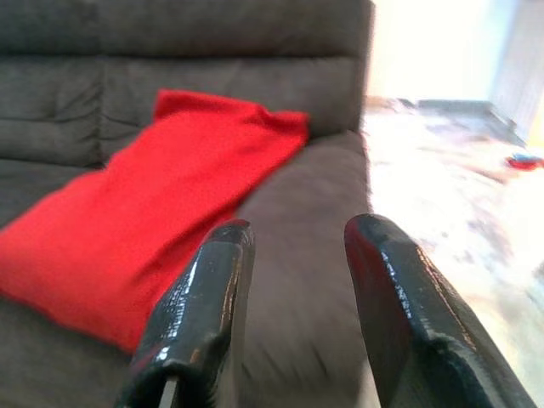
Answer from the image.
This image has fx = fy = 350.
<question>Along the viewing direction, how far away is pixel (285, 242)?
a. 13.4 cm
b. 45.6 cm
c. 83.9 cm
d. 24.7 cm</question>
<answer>b</answer>
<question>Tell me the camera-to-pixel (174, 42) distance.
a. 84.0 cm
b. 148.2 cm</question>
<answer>a</answer>
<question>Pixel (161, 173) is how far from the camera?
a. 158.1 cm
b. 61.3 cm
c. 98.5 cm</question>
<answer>b</answer>
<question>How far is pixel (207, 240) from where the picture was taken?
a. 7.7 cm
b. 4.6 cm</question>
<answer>a</answer>
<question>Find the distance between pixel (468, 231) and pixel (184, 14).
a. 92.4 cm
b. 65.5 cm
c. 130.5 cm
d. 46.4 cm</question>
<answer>c</answer>
